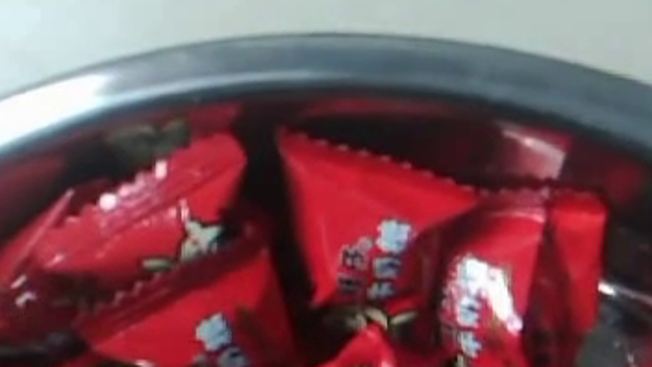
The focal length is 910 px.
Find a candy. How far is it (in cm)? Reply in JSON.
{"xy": [371, 214], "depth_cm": 12.6}
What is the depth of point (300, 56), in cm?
11.7
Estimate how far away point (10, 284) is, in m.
0.134
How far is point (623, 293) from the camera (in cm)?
13.3
